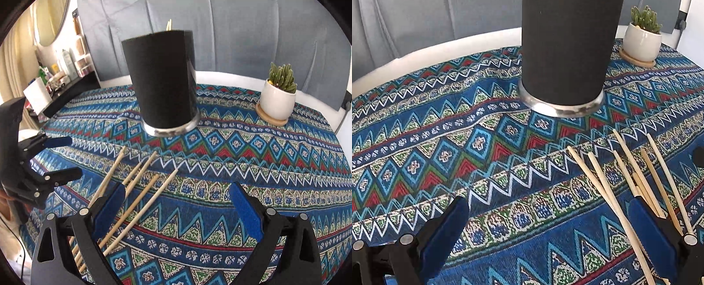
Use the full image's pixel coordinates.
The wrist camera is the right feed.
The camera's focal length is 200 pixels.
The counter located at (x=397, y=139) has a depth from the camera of 20 centimeters.
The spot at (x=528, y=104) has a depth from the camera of 23 centimeters.
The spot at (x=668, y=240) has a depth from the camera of 6 centimeters.
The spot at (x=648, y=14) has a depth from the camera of 26 centimeters.
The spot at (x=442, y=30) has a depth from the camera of 36 centimeters.
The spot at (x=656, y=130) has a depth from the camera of 20 centimeters.
